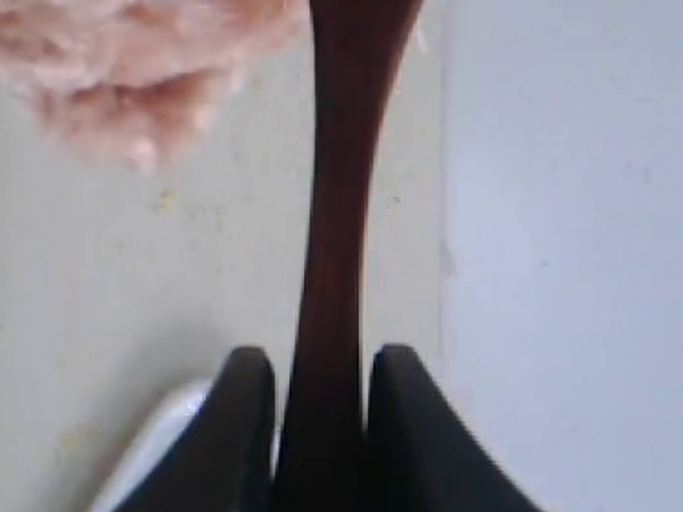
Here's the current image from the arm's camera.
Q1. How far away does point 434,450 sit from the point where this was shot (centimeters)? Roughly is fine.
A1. 9 cm

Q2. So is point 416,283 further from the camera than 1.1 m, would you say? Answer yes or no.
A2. no

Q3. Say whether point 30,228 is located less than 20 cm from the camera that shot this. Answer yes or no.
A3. no

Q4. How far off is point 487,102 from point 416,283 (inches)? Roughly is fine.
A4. 4 in

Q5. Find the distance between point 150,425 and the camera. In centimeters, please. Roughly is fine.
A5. 37 cm

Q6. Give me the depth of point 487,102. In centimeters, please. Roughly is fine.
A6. 49 cm

